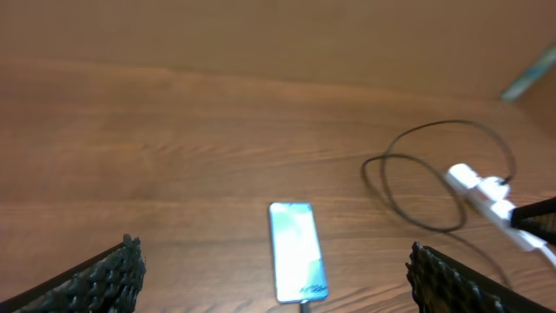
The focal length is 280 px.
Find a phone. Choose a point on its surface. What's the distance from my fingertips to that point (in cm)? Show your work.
Where the fingertips would meet: at (276, 256), depth ≈ 9.5 cm
Phone: at (301, 285), depth ≈ 40.9 cm
Ahead = object depth - fingertip depth = 40.9 - 9.5 = 31.4 cm
Right of the fingertips ≈ 3.4 cm
Down from the fingertips ≈ 15.3 cm
Distance = sqrt(ahead^2 + right^2 + down^2) = sqrt(31.4^2 + 3.4^2 + 15.3^2) = 35.1 cm
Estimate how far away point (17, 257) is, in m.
0.36
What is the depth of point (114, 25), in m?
0.60
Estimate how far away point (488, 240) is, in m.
0.55
